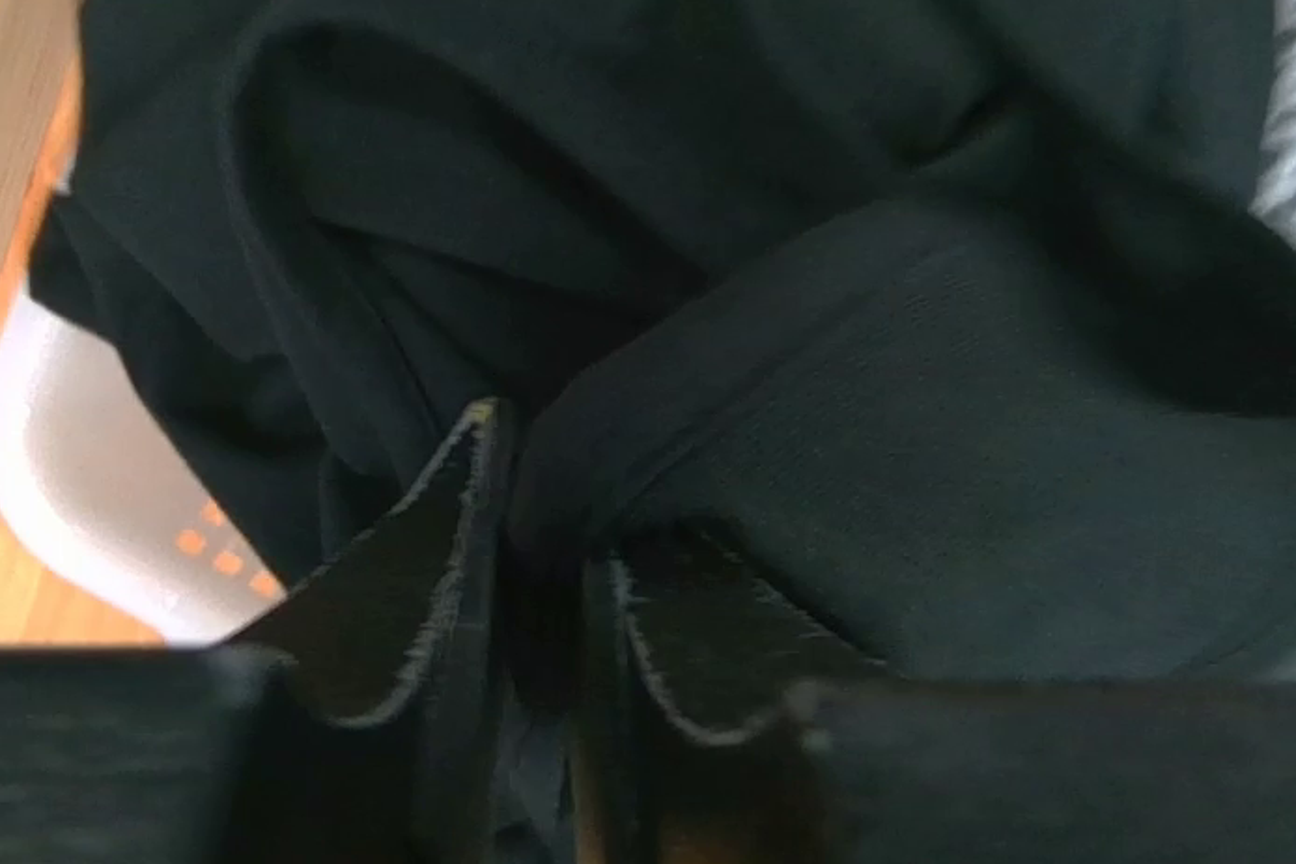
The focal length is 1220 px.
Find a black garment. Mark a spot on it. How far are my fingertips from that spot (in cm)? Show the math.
Where the fingertips would meet: pixel (541, 439), depth ≈ 14.9 cm
Black garment: pixel (675, 55), depth ≈ 15.5 cm
Ahead = object depth - fingertip depth = 15.5 - 14.9 = 0.6 cm
Right of the fingertips ≈ 1.7 cm
Down from the fingertips ≈ -4.8 cm
Total distance = √(ahead² + right² + down²) = √(0.6² + 1.7² + (-4.8)²) = 5.1 cm
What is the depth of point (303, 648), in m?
0.077
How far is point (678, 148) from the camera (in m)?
0.156
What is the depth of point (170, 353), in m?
0.253
